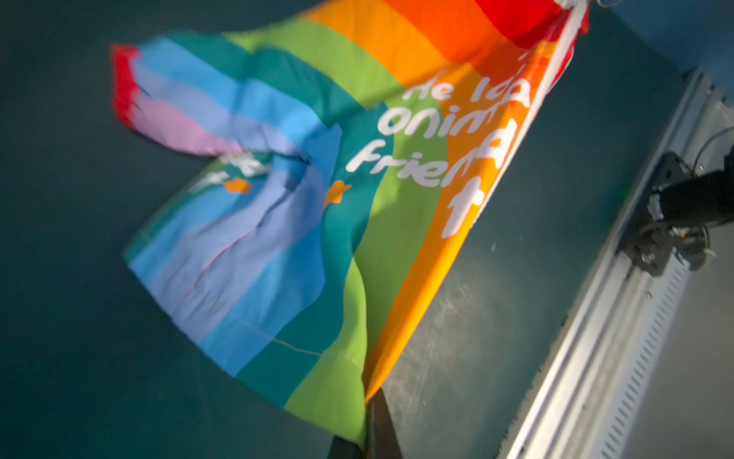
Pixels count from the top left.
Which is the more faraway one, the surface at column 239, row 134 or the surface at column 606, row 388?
The surface at column 606, row 388 lies farther out.

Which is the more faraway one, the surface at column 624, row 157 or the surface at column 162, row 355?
Farther: the surface at column 624, row 157

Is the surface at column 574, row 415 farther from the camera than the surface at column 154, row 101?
Yes.

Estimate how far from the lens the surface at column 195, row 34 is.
I'd estimate 11.3in.

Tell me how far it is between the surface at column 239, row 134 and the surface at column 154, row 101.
Best guess: 3.6in.

